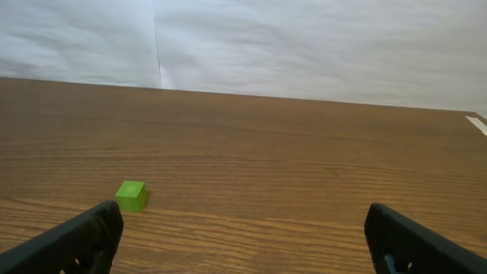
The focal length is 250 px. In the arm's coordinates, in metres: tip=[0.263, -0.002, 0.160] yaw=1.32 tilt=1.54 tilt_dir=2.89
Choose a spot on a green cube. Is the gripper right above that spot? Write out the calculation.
Green cube: at (131, 193)
Where the gripper would land: below the image
Offset right in the image ~ -0.133 m
Offset up in the image ~ 0.156 m
Image right, in the arm's axes = (cos(yaw), sin(yaw)) = (cos(1.32), sin(1.32)) = (0.248, 0.969)
Image up, in the arm's axes = (-sin(yaw), cos(yaw)) = (-0.969, 0.248)
Move = offset right * image right + offset up * image up = -0.133 * (0.248, 0.969) + 0.156 * (-0.969, 0.248) = (-0.184, -0.090) m
Goal = tip + move = (0.263, -0.002) + (-0.184, -0.090) = (0.079, -0.092) m
Distance to move = sqrt((-0.184)**2 + (-0.090)**2) = 0.205 m
Lined up (within 0.02 m)? 0.205 >= 0.02, so no
